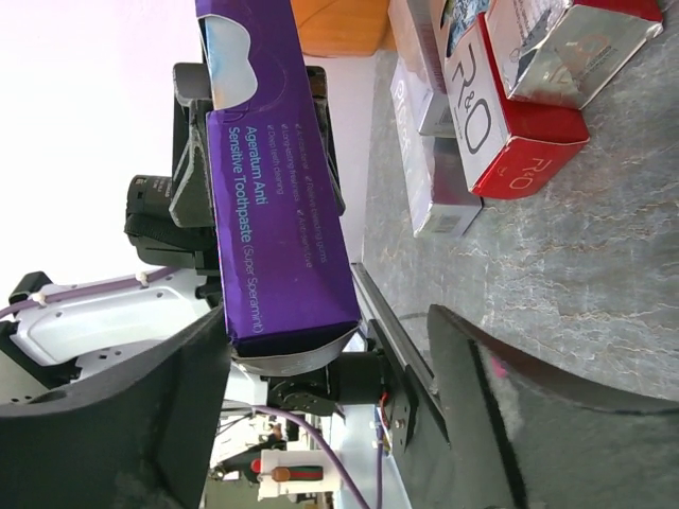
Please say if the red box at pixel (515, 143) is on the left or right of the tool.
I'd say right.

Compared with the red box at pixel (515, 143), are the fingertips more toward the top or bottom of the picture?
The fingertips are nearer the bottom of the picture than the red box at pixel (515, 143).

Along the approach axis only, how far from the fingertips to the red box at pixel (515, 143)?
77 millimeters ahead.

